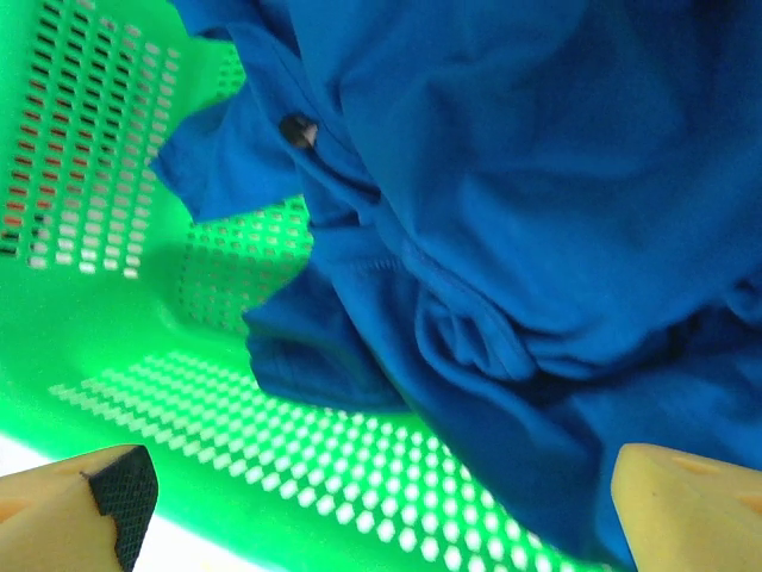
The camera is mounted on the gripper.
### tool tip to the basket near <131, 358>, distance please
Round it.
The fingertips are 20 cm from the basket near <131, 358>.

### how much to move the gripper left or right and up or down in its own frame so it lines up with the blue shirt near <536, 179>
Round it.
To center the blue shirt near <536, 179> on the tool axis, the gripper moves 6 cm right and 4 cm up.

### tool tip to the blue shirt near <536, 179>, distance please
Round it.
The fingertips are 12 cm from the blue shirt near <536, 179>.

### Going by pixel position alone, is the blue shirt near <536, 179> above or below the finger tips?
In the picture, the blue shirt near <536, 179> is above the finger tips.

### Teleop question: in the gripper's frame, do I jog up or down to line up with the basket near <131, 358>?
In the tool frame, the vertical direction toward the basket near <131, 358> is down.

